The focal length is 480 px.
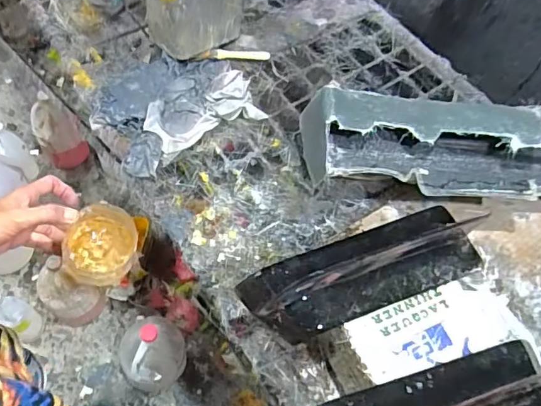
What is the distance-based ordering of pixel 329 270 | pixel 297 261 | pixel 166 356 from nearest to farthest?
pixel 329 270 < pixel 297 261 < pixel 166 356

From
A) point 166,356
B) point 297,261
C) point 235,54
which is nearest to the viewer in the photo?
point 297,261

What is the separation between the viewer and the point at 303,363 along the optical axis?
2.049 feet

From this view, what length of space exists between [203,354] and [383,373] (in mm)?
863

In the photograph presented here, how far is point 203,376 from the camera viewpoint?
1283 millimetres

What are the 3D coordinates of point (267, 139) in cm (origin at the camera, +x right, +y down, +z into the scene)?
(-0.9, -10.9, 82.2)

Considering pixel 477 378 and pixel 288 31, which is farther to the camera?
pixel 288 31

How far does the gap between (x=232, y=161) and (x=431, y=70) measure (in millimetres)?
418

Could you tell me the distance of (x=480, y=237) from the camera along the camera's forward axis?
757 millimetres

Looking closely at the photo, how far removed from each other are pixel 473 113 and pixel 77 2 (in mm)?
751

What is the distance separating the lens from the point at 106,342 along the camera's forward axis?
4.276ft

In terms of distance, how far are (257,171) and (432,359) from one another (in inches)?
14.87

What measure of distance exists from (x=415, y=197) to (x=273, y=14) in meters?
0.461

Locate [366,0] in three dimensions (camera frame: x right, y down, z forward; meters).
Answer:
(0.186, -0.406, 0.984)

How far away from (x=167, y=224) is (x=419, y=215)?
35.2cm

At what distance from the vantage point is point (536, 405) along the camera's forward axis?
1.738 ft

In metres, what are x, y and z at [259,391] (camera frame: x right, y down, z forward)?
(-0.038, 0.491, 1.280)

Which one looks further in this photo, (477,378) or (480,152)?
(480,152)

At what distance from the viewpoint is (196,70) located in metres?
0.852

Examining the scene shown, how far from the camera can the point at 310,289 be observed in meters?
0.536

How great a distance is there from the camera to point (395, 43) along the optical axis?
94.2 cm

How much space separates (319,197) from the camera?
30.00 inches

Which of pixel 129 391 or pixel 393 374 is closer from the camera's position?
pixel 393 374
